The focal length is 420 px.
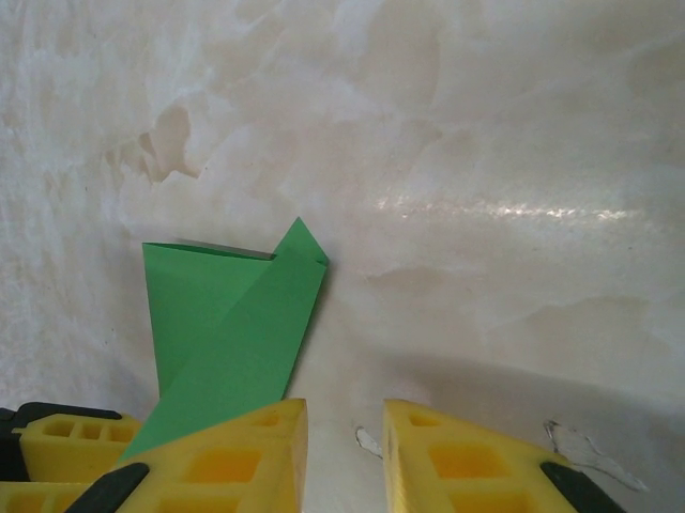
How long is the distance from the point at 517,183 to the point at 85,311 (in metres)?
0.249

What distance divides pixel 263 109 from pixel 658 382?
0.371 ft

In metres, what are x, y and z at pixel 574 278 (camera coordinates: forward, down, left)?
(0.076, 0.003, -0.042)

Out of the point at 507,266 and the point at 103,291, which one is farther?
the point at 103,291

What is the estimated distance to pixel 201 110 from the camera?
14.3 centimetres

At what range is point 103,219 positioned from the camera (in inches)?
8.26

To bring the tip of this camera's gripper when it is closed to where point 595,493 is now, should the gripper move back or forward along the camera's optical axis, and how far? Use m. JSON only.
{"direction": "back", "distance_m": 0.037}

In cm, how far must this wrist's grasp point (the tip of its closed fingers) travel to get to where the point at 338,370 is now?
2.4

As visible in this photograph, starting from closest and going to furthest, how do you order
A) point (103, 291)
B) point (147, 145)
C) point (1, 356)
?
point (147, 145) → point (103, 291) → point (1, 356)

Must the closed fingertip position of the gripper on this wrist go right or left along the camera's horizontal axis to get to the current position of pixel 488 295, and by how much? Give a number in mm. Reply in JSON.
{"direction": "right", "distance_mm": 29}

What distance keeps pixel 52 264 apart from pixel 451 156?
281mm

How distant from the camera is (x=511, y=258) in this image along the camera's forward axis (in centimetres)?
8.2

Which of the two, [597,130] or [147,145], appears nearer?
[597,130]

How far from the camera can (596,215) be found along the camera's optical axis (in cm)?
7.2

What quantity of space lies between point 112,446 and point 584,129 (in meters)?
0.196

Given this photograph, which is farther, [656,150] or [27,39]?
[27,39]

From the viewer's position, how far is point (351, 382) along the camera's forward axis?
0.373ft

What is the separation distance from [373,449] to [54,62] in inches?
10.16

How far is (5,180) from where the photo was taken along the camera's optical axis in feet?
1.061

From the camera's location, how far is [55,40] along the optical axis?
223 mm

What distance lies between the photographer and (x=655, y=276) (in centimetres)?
6.8

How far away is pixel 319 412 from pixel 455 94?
9.2 centimetres

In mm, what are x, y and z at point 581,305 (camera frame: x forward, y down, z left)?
(75, 8, -43)

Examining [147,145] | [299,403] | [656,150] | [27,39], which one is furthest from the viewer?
[27,39]

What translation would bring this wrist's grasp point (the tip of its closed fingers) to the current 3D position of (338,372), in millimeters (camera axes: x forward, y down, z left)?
(23, -4, 2)

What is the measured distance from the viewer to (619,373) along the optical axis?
2.86 inches

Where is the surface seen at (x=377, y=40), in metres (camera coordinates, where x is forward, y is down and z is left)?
(0.096, -0.051, -0.008)
